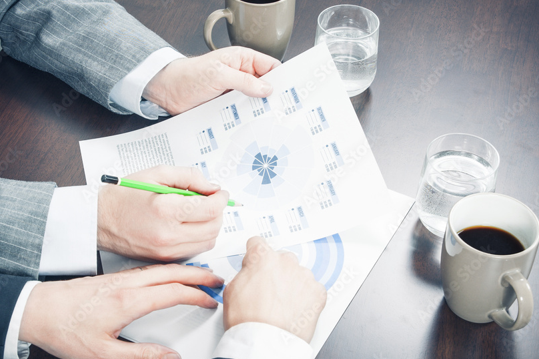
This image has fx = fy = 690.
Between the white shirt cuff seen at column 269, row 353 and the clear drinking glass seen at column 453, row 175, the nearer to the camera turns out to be the white shirt cuff.
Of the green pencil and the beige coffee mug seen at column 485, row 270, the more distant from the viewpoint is the green pencil.
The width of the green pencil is 0.7 centimeters.
